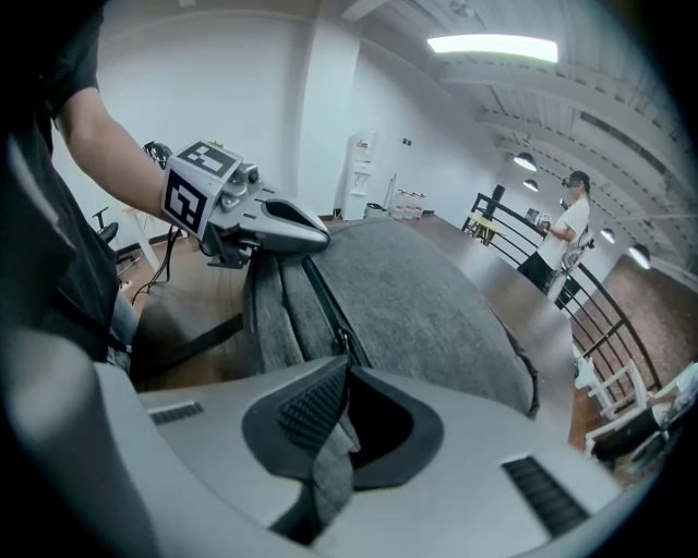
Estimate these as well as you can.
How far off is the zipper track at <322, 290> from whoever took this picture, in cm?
17.2
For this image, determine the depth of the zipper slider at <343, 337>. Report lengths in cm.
12.6
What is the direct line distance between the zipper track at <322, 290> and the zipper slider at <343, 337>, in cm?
6.2
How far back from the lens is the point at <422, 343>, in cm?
12.1
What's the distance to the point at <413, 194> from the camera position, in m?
3.040
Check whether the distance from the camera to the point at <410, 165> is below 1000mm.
no
